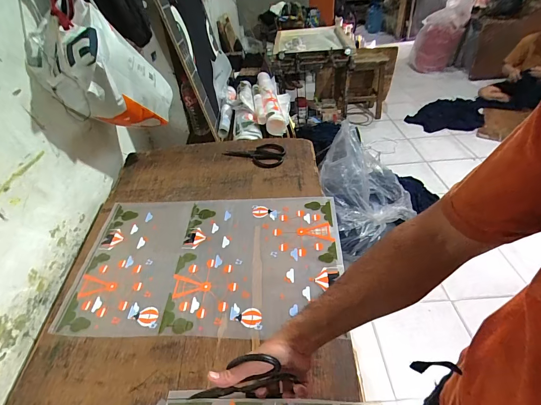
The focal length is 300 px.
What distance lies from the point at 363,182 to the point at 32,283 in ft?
5.218

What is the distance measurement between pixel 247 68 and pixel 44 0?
2156mm

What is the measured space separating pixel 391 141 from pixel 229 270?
239.8 centimetres

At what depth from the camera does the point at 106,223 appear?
2.636 feet

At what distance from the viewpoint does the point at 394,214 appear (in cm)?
160.5

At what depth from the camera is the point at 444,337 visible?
119.1cm

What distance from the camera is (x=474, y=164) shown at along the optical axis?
2.415 m

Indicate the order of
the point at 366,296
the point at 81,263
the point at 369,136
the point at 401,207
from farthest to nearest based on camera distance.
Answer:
1. the point at 369,136
2. the point at 401,207
3. the point at 81,263
4. the point at 366,296

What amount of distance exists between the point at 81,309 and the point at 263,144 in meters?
0.641

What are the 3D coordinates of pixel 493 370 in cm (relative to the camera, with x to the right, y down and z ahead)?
(22.3, 16.8, 30.3)

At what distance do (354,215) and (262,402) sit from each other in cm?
122.6

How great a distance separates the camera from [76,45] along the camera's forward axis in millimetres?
618

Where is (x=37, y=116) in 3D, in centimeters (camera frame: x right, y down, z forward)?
(-51.8, -19.2, 67.3)

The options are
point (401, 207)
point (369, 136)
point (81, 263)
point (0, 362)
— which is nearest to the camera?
point (0, 362)

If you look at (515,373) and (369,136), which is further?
(369,136)

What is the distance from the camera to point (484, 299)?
1161mm

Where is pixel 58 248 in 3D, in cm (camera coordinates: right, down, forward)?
(-49.9, 11.0, 71.5)

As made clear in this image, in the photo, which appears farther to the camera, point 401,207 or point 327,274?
point 401,207

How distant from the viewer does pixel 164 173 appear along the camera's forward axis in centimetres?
91.2

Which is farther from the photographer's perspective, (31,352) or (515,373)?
(31,352)

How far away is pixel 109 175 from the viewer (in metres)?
0.945

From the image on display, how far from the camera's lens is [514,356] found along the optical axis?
0.289 meters

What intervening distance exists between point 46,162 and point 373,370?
4.241 ft
